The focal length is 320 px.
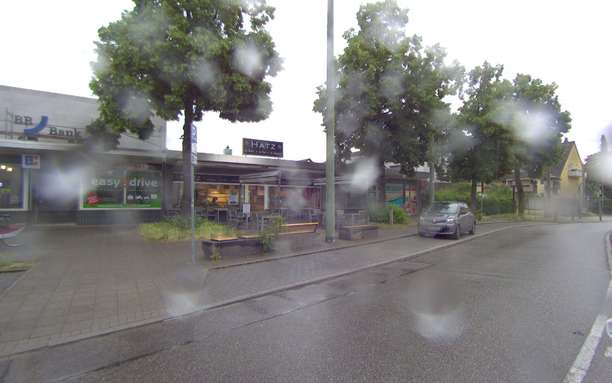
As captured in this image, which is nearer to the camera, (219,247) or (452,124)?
(219,247)

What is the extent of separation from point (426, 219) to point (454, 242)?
2.09 metres

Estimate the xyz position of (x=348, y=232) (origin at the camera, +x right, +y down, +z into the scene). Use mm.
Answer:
(1627, 1486, 12204)

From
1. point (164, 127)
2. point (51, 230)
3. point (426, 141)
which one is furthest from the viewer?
point (426, 141)

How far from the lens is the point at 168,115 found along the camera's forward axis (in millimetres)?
11300

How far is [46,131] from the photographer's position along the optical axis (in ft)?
48.7

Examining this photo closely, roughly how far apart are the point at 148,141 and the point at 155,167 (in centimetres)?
144

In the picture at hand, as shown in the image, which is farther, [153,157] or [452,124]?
[452,124]

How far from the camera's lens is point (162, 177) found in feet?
60.7

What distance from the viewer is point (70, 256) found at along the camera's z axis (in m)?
8.14

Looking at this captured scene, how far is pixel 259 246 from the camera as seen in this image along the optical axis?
9.09 m

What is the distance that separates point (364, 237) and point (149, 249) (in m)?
7.42

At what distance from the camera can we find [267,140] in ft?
68.9

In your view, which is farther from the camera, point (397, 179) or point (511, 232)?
point (397, 179)

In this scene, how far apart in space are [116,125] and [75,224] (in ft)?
23.0

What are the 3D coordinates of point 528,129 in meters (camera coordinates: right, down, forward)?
(18.97, -5.10, 27.17)

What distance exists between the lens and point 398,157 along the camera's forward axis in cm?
1943

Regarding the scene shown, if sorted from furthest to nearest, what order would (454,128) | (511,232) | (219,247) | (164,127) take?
(454,128)
(164,127)
(511,232)
(219,247)

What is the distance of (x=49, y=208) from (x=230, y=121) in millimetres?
10650

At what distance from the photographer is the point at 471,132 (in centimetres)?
2294

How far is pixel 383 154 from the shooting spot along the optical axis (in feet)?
63.2

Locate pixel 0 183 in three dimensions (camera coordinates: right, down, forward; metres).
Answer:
(-14.25, -0.37, 15.18)

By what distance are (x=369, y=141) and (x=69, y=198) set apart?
56.4 feet
